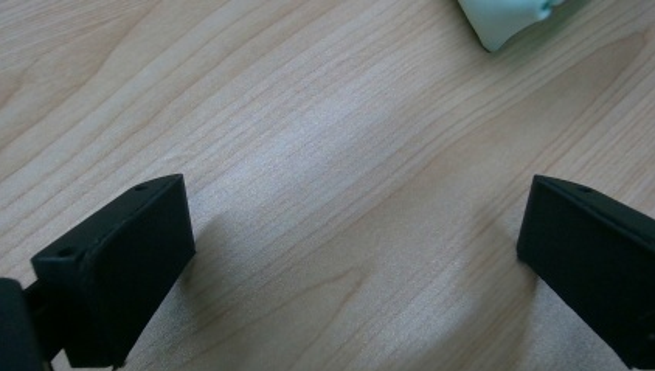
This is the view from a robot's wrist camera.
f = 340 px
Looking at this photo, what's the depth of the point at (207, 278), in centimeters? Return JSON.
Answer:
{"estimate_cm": 9.2}
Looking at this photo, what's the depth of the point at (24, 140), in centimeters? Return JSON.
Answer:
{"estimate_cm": 10.9}
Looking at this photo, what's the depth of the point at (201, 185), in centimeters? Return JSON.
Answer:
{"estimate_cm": 10.3}
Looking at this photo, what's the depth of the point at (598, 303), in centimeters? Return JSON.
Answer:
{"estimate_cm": 6.5}
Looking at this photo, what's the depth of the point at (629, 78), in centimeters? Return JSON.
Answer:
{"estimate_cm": 12.1}
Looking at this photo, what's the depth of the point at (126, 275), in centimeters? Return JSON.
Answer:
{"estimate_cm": 6.0}
